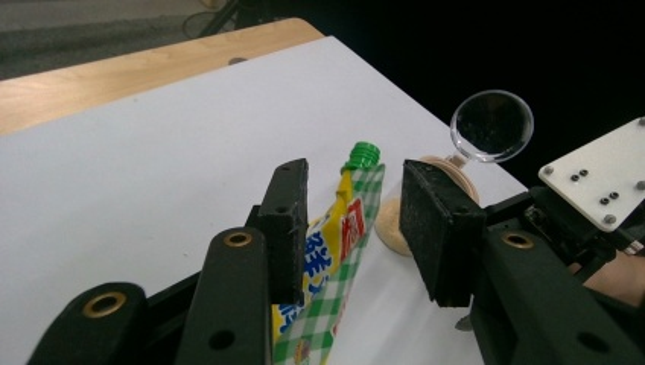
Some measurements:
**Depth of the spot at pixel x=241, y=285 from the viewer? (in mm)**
58mm or so.

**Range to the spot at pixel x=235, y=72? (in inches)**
Around 18.7in.

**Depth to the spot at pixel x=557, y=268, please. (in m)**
About 0.062m.

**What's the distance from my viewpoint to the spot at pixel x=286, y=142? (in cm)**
42.9cm or so.

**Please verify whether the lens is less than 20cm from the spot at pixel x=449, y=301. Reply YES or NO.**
YES.

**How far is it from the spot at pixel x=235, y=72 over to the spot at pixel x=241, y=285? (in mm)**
Somewhere around 465mm.

